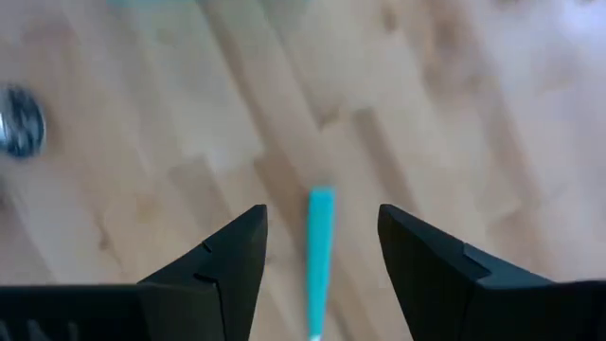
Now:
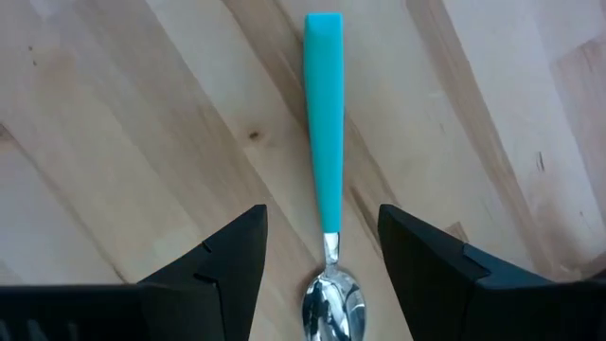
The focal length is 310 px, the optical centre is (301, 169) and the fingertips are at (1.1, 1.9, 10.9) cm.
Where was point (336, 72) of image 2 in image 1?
[327, 228]
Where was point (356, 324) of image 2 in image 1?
out of view
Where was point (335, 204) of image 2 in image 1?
[320, 308]
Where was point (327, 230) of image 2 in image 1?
[312, 333]
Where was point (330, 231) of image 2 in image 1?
[315, 334]
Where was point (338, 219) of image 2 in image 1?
[321, 323]
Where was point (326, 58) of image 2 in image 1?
[321, 219]
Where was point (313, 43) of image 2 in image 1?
[314, 209]
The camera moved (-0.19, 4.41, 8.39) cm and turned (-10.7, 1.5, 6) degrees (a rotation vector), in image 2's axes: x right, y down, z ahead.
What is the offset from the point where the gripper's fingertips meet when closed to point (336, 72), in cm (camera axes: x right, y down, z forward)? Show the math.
Same point in image 1: (327, 228)
Lens distortion: small
With the camera's turn undone = (327, 228) rotated by (10.7, -1.5, -6) degrees = (321, 167)
Shift in y = 167 − 72 = 95 px
Pixels from centre = 167 − 169 = -2 px
Depth = (focal length × move down − pixels from centre × move ahead) ÷ shift = (310 × 4.41 − (-2) × 8.39) ÷ 95 = (1367.1 − (-16.78)) ÷ 95 = 1383.88 ÷ 95 = 14.6 cm
Right of the camera = (x − centre x) × depth ÷ focal length = (336 − 301) × 14.6 ÷ 310 = 1.6 cm
Down from the camera = (y − centre y) × depth ÷ focal length = (72 − 169) × 14.6 ÷ 310 = -4.6 cm
From the fingertips = (right, down, depth) − fingertips = (1.6, -4.6, 14.6) − (1.1, 1.9, 10.9) = (0.5, -6.5, 3.7) cm
Between the fingers? no
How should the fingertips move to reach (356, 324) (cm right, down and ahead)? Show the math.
Same point in image 1: out of view, so can't triangulate
Depth by eye ≈ 18.3 cm
Right of the camera = (x − centre x) × depth ÷ focal length = (356 − 301) × 18.3 ÷ 310 = 3.2 cm
Down from the camera = (y − centre y) × depth ÷ focal length = (324 − 169) × 18.3 ÷ 310 = 9.2 cm
From the fingertips = (right, down, depth) − fingertips = (3.2, 9.2, 18.3) − (1.1, 1.9, 10.9) = (2.1, 7.3, 7.4) cm
Between the fingers? no
